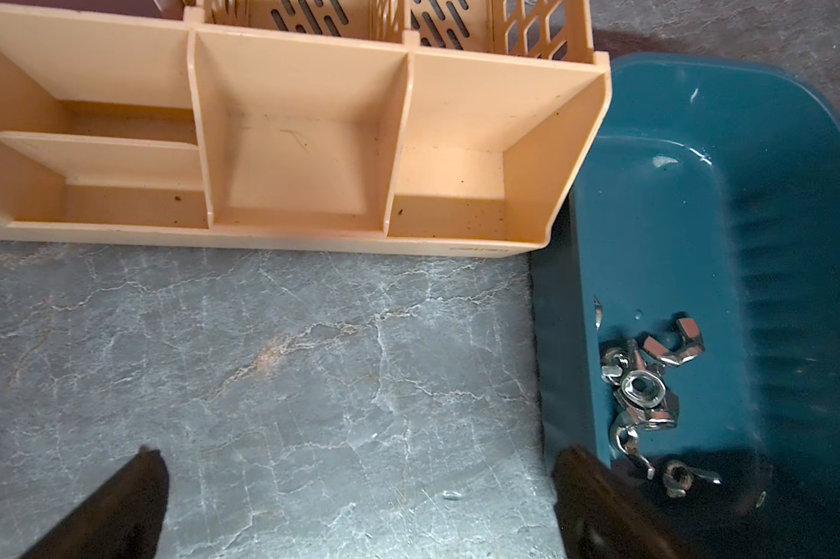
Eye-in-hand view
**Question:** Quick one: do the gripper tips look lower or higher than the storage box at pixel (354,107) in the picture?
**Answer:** lower

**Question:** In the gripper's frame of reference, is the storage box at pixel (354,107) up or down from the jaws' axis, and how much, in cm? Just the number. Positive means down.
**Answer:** -5.2

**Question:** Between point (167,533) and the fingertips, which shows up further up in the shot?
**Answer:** the fingertips

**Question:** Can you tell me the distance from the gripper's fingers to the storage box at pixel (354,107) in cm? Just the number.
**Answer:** 14.7

